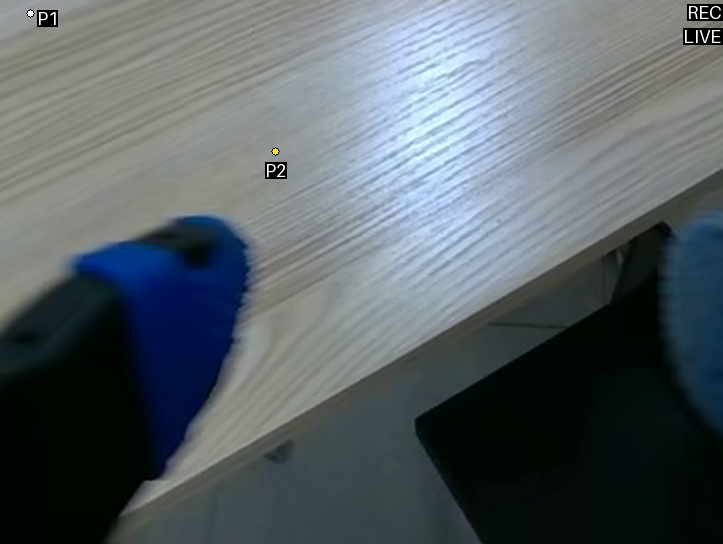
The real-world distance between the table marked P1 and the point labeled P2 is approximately 13cm.
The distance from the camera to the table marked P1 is 34cm.
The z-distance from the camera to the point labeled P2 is 30cm.
